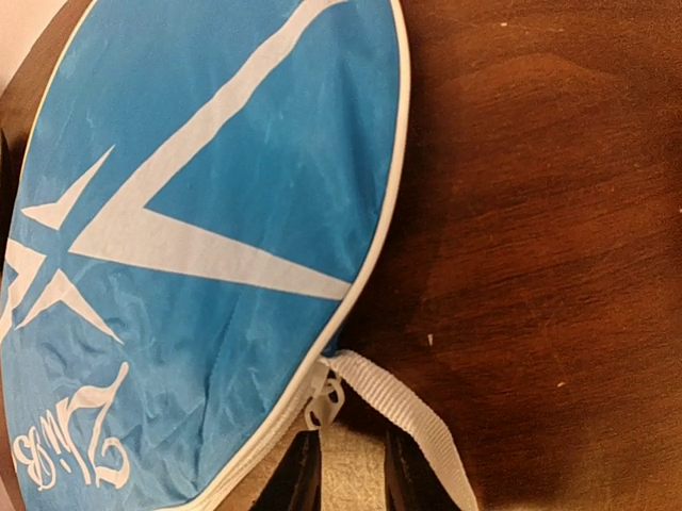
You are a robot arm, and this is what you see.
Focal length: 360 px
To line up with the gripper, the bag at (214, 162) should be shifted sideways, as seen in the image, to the right.
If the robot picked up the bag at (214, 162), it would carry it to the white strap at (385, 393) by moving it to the right in the frame.
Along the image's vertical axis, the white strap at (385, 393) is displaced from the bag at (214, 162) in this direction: down.
